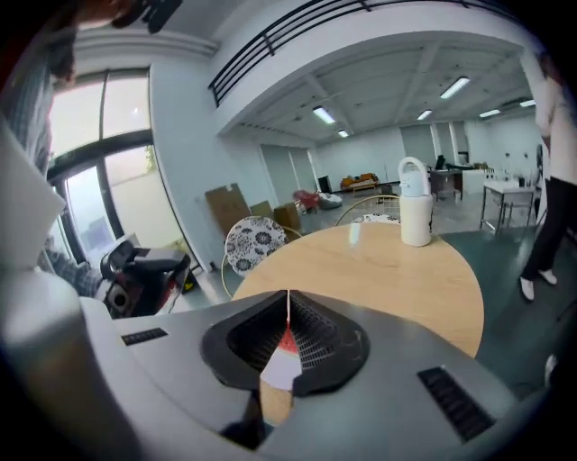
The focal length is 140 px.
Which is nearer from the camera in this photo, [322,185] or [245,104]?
[245,104]

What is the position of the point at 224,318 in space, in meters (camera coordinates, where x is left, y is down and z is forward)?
(0.034, 0.049, 0.061)

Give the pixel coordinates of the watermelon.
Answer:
[286,343]

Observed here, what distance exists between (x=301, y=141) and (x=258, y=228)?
5130 mm

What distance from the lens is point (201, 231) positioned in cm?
208.0

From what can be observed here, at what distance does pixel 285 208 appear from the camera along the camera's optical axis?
3.28 metres

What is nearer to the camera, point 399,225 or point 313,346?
point 313,346

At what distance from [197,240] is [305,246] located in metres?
2.21

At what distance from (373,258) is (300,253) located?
8.89 inches

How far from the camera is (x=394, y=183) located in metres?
4.46

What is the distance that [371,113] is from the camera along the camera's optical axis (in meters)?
2.93

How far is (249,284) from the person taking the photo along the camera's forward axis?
0.38 meters

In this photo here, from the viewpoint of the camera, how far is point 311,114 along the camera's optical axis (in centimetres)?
287.6

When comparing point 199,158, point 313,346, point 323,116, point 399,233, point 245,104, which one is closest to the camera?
point 313,346

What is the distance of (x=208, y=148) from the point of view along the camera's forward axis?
7.112 feet

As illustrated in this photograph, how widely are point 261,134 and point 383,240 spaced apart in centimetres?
398.0

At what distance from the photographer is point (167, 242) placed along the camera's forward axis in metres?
1.89

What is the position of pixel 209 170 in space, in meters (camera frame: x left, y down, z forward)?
(1.465, -1.027, 2.215)
